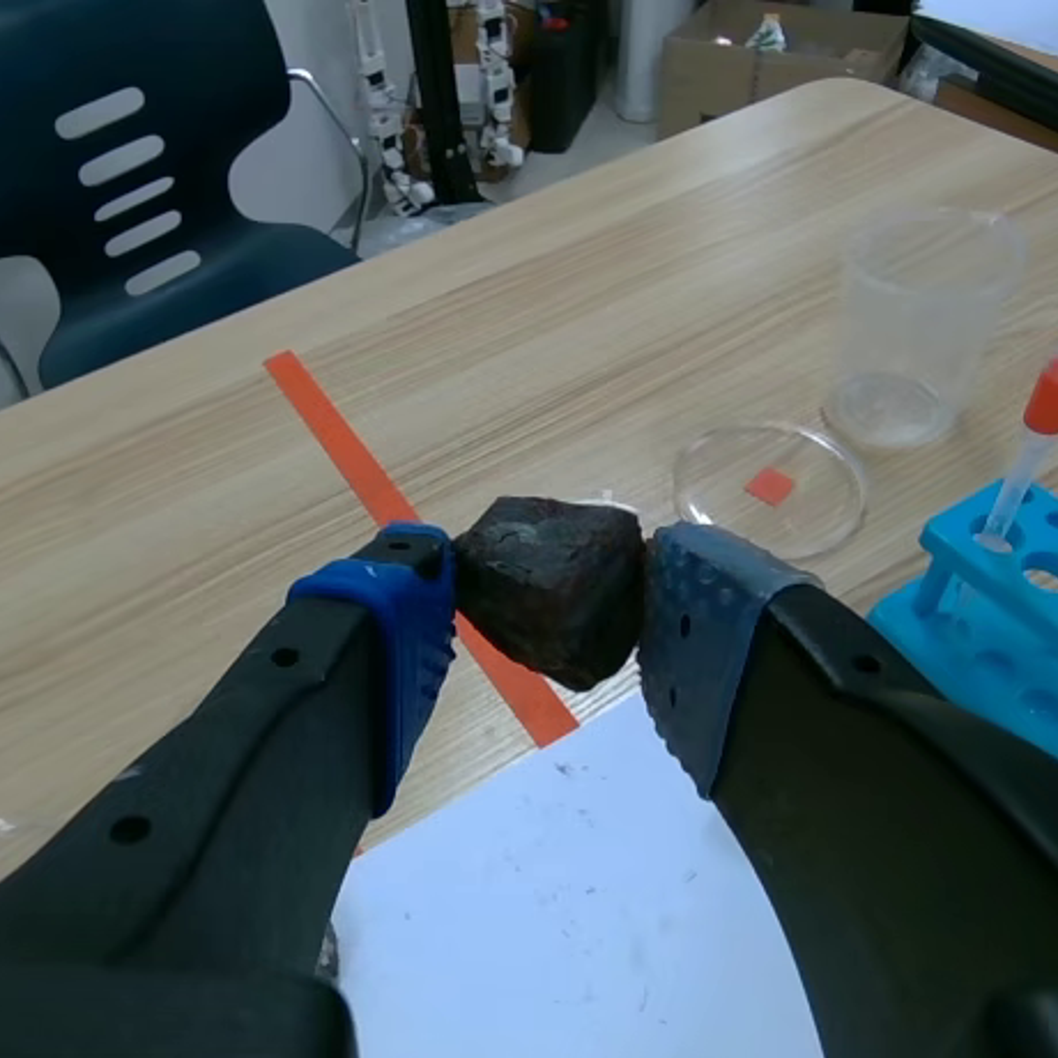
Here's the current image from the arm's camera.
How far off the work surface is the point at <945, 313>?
Measured up from the work surface, the point at <945, 313> is at 8.5 cm.
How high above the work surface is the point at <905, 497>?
Relative to the work surface, the height of the point at <905, 497> is 0.0 cm.
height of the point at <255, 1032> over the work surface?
Measured up from the work surface, the point at <255, 1032> is at 28.0 cm.
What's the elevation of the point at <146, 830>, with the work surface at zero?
Relative to the work surface, the height of the point at <146, 830> is 26.2 cm.
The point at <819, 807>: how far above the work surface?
The point at <819, 807> is 23.5 cm above the work surface.
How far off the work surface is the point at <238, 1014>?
The point at <238, 1014> is 28.0 cm above the work surface.
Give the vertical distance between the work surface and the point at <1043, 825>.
Measured up from the work surface, the point at <1043, 825> is at 25.9 cm.
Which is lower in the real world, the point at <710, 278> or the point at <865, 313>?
Of the point at <710, 278> and the point at <865, 313>, the point at <710, 278> is lower.
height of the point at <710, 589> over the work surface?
Measured up from the work surface, the point at <710, 589> is at 23.6 cm.
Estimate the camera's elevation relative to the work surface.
The camera is 33.3 cm above the work surface.
